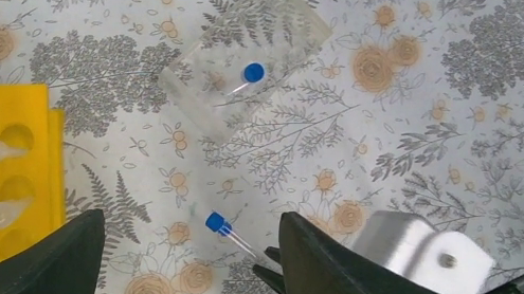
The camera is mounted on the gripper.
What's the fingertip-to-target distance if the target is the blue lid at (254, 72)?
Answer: 7.3 inches
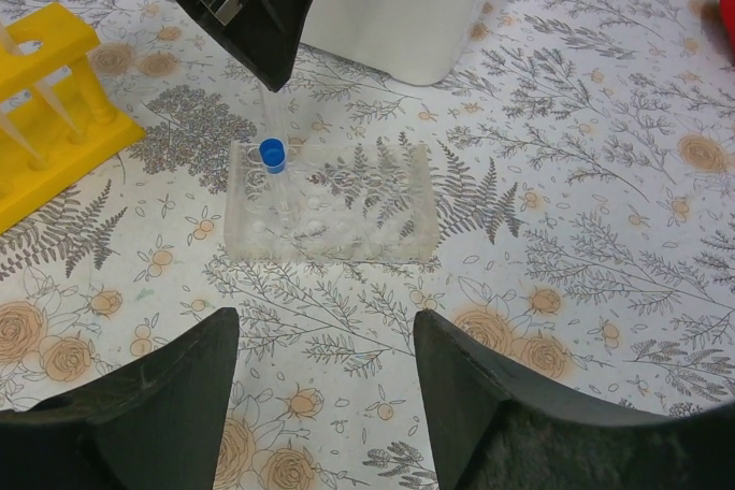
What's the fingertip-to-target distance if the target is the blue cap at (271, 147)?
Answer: 4.9 inches
